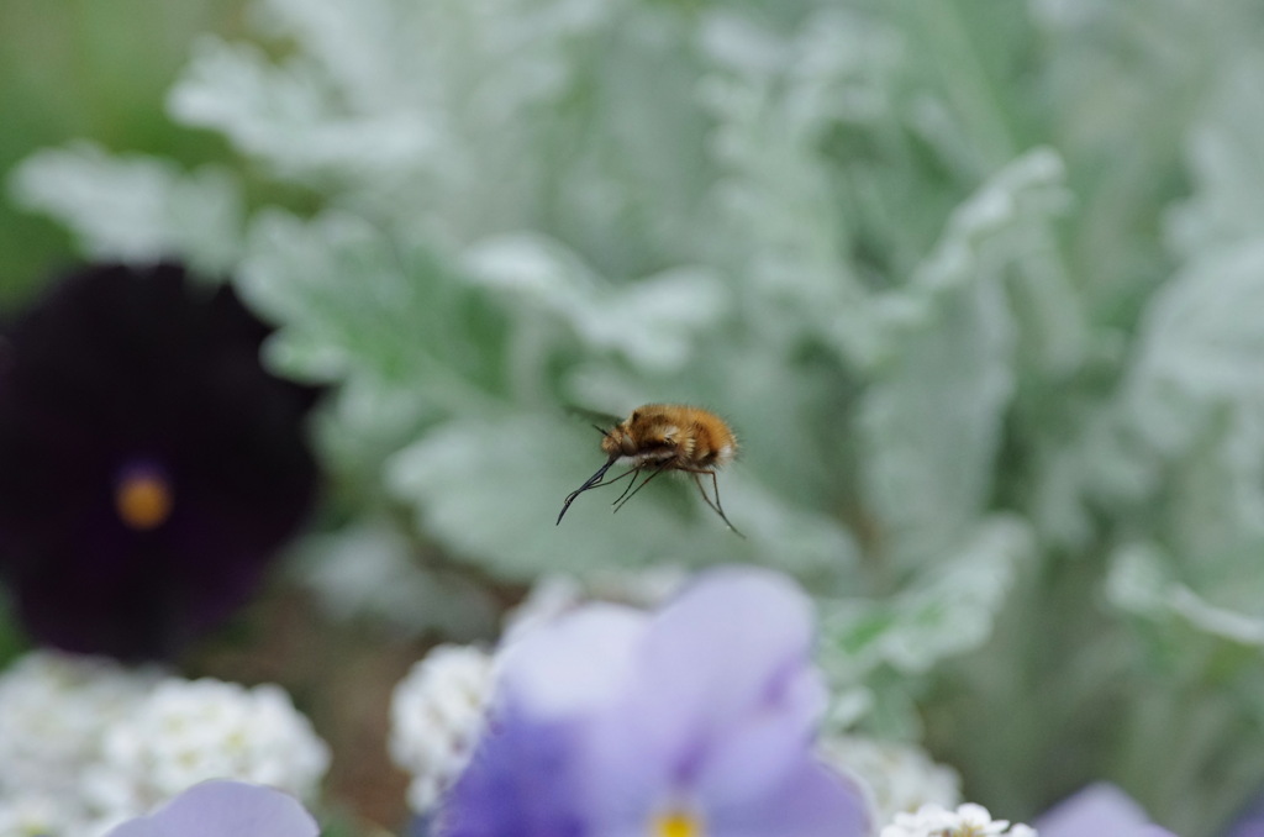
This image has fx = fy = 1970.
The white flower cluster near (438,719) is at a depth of 18.2 cm.
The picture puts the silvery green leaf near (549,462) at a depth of 22.9 cm.
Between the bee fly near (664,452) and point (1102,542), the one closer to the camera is the bee fly near (664,452).
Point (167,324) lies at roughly 23.8 cm from the camera.
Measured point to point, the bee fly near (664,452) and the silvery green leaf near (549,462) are 9.2 cm apart.
